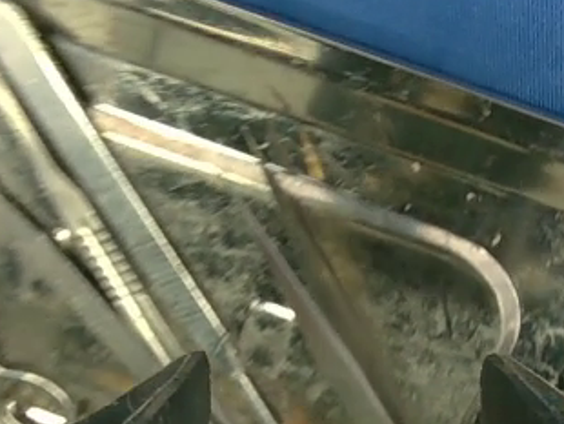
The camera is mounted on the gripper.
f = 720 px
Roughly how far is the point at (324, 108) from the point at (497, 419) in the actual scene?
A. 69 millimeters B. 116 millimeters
A

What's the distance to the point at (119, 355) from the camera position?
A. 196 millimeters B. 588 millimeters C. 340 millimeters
A

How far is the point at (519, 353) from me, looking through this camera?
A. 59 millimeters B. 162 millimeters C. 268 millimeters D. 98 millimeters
B

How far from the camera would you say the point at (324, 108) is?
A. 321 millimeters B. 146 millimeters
B

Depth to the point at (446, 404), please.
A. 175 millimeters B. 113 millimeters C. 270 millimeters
A

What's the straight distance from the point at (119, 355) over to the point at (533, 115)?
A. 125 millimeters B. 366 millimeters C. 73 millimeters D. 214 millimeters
A

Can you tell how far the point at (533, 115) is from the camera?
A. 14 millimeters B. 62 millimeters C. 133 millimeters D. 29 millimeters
C

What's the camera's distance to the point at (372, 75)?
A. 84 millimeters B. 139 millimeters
B

